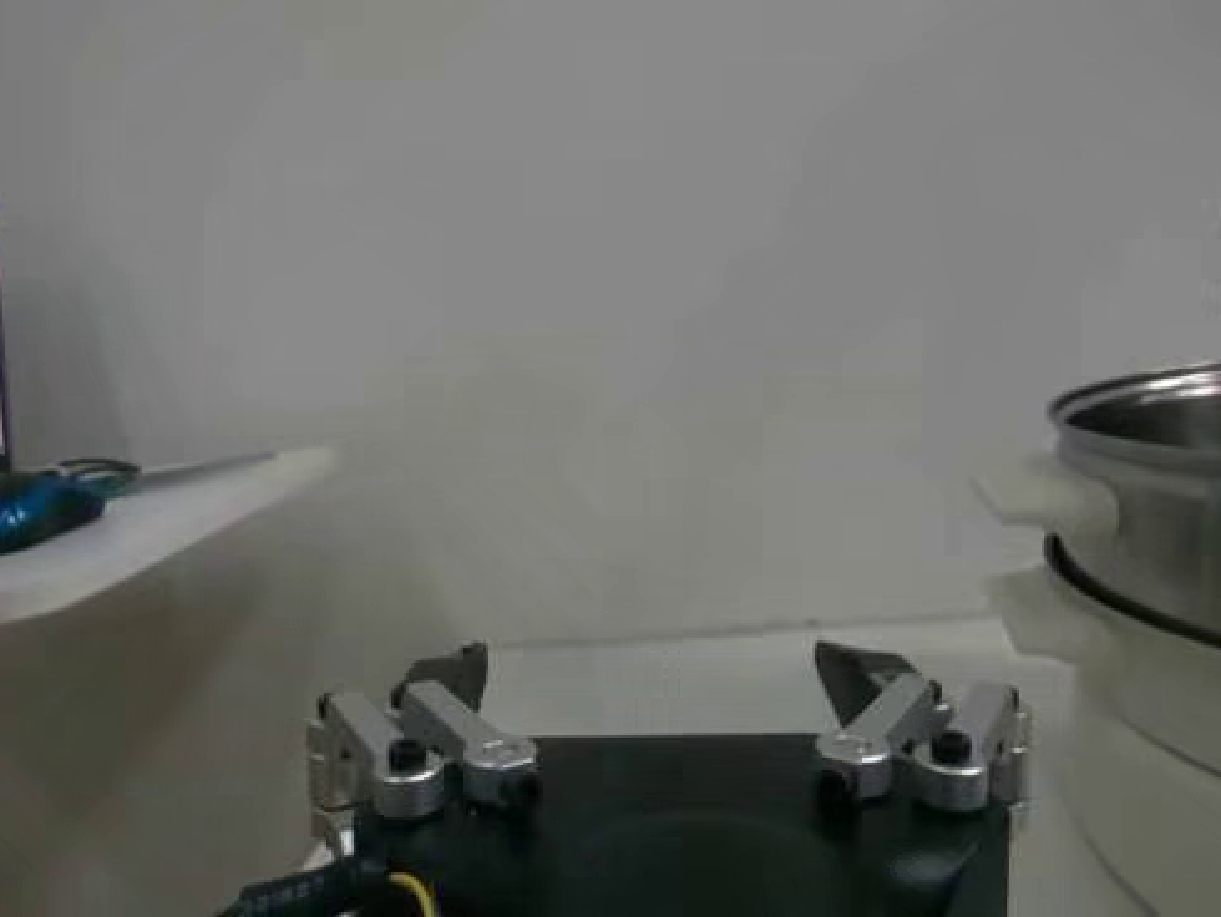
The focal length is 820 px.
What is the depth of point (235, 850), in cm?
85.6
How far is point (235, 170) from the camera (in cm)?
72.0
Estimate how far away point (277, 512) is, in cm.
77.5
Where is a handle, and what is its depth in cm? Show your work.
Position in the image: (1037, 494)
Opposite edges: (976, 478), (1117, 508)
Size in the image = √((1117 - 976)² + (508 - 478)²) = 144 px
Actual size ≈ 6.4 cm
Distance from the camera = focal length · actual size / size in the image = 820 · 6.4 / 144 = 36.4 cm
